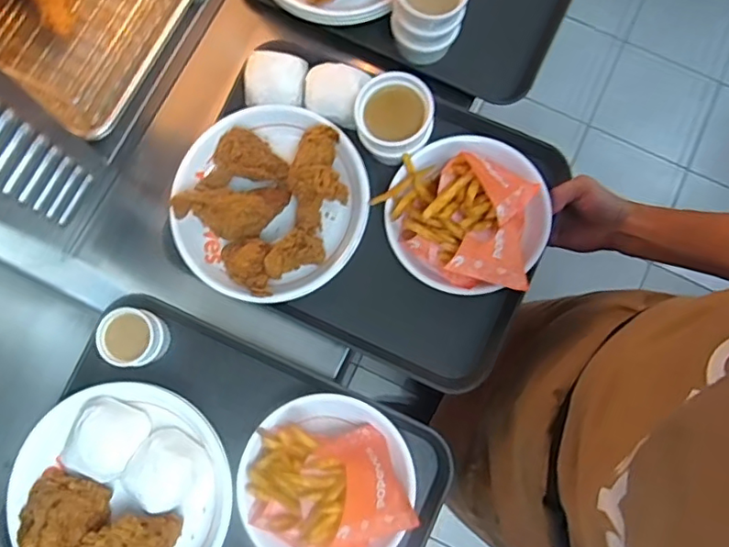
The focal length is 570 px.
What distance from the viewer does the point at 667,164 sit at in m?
1.58

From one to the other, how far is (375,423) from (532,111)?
1.27 metres

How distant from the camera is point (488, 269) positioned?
56.9 cm

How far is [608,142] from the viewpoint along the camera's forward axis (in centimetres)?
158.6

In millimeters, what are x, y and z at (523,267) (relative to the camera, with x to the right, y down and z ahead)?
(163, -6, 580)

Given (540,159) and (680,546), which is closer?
(680,546)

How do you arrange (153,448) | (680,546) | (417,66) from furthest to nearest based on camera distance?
(417,66) > (153,448) > (680,546)

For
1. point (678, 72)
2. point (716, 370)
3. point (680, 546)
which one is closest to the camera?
point (680, 546)

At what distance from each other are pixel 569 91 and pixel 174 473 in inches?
57.81

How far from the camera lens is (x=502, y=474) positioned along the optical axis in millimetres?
567

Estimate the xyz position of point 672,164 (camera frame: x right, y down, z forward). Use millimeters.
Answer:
(859, -303, 1579)

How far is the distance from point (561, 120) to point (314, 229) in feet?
3.94

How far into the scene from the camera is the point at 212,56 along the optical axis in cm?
85.4

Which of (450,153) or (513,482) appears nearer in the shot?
(513,482)

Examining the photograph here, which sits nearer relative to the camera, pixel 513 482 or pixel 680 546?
pixel 680 546

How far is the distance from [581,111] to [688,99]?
1.058 feet

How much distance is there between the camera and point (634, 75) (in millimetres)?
1621

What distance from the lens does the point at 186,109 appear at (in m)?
0.88

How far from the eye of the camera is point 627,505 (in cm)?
31.1

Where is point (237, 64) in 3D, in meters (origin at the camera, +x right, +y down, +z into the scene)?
(-0.197, -0.322, 0.873)

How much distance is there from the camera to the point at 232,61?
87.0cm

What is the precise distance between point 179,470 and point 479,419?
0.34 meters

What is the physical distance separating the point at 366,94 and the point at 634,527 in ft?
1.51
